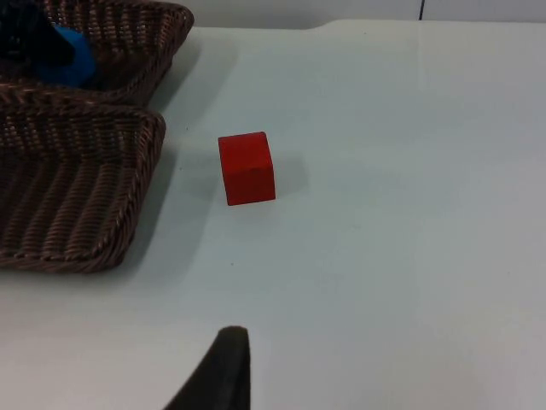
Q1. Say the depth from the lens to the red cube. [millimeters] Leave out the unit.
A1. 478

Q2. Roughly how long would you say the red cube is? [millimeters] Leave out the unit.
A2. 66

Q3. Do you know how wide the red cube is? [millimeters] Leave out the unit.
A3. 46

